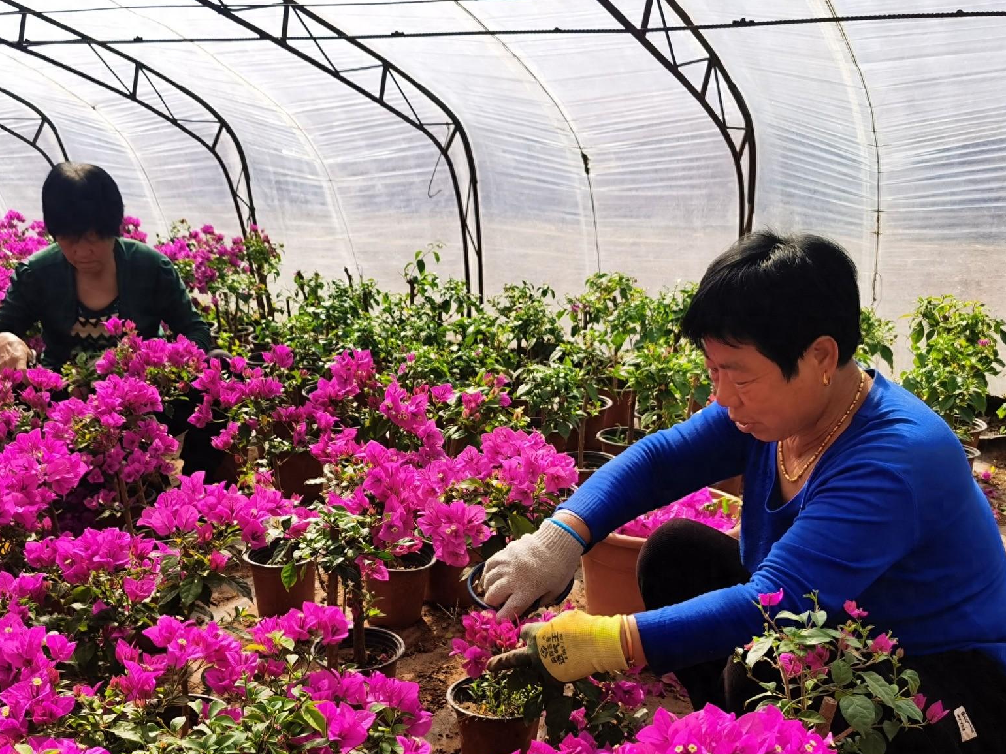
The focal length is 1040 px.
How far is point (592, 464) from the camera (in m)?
4.523
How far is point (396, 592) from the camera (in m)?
3.156
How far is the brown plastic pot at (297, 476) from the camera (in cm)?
426.2
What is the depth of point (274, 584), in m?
3.191
